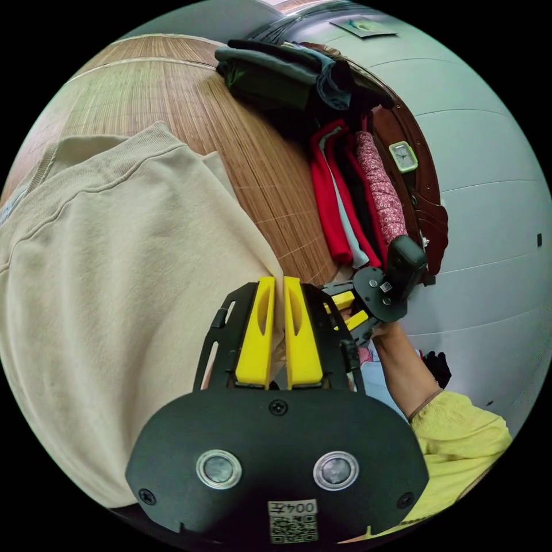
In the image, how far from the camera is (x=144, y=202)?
0.114 m

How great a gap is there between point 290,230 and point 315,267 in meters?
0.099

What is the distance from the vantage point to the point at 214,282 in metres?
0.164

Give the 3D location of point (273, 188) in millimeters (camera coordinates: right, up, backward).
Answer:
(-10, 191, -304)

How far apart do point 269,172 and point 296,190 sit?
0.093 meters

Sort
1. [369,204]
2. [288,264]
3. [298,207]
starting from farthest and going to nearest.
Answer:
[369,204] → [298,207] → [288,264]

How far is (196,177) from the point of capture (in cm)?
15.5

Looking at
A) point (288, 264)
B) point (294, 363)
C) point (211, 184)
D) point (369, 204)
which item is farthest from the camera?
point (369, 204)

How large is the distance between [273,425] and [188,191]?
208 millimetres

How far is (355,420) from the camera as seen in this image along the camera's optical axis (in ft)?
0.131

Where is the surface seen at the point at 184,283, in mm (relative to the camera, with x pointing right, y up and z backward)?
(-89, -2, -139)

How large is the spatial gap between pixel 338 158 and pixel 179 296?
0.674 metres

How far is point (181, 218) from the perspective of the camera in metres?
0.142

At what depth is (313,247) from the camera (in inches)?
14.43

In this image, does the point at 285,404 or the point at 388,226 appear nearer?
the point at 285,404

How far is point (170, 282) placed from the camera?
0.130 metres

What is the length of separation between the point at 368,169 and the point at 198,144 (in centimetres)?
53.8

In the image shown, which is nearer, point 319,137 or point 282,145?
point 282,145

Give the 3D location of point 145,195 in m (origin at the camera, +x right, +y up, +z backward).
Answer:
(-0.131, 0.085, -0.115)

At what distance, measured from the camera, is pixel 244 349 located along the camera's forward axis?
0.072m

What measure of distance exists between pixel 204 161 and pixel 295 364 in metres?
0.249

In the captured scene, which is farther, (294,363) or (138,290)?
(138,290)

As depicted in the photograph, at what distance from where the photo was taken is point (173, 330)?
0.127m
